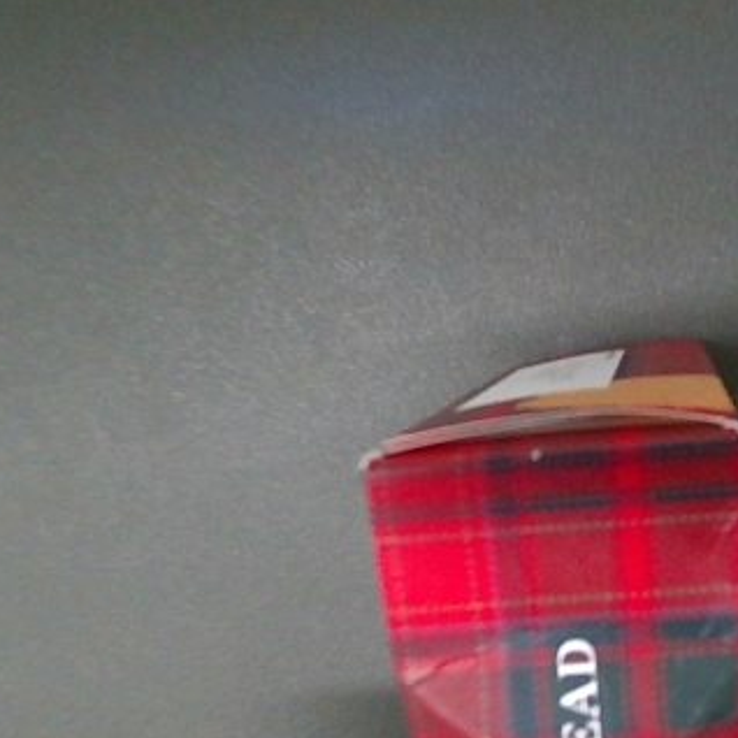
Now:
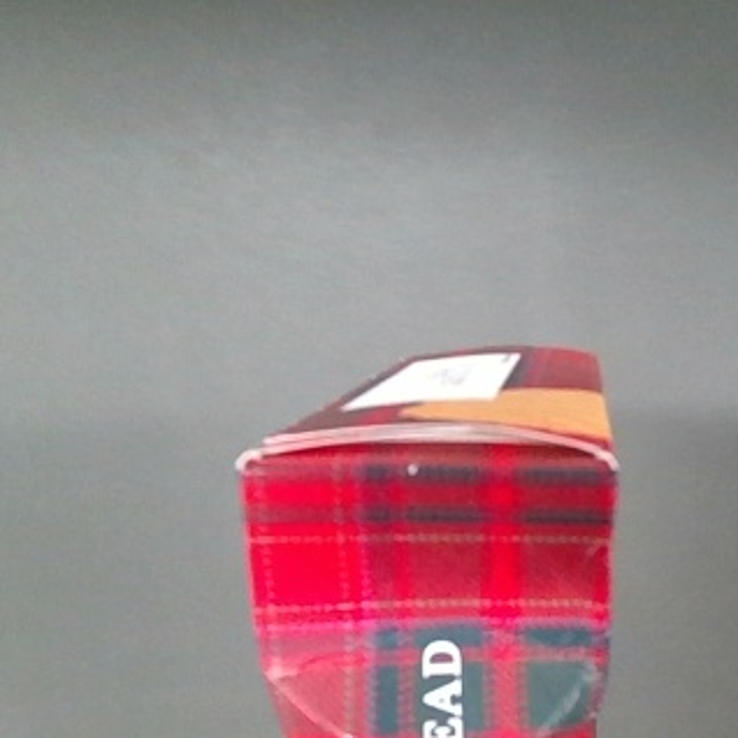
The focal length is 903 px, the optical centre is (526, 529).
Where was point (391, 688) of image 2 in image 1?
moved
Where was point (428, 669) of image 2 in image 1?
moved
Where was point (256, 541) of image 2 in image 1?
moved
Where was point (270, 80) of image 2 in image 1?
[333, 217]
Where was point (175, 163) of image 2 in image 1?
[159, 430]
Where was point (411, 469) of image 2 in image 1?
moved
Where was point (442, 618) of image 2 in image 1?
moved
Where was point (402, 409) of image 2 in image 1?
moved
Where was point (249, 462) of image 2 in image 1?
moved
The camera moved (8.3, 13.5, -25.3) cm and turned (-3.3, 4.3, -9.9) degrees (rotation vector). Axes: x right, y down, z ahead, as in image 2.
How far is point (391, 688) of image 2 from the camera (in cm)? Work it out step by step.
In image 1: it moved, so can't triangulate
Estimated depth ≈ 10.3 cm
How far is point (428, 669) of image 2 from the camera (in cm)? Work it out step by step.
In image 1: it moved, so can't triangulate
Estimated depth ≈ 10.3 cm
